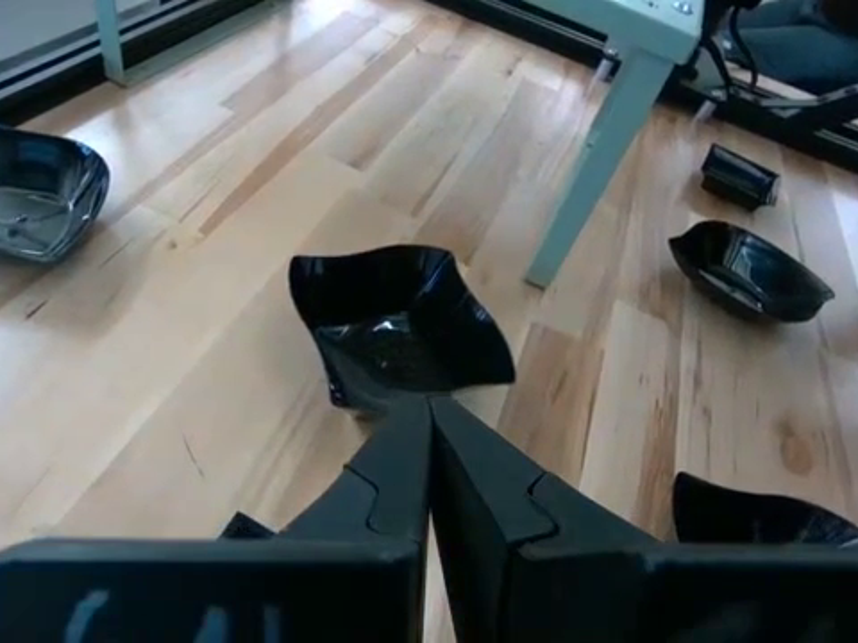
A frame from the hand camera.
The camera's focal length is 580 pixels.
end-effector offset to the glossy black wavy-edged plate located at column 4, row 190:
left: 8.0 inches, up: 0.8 inches, forward: 7.9 inches
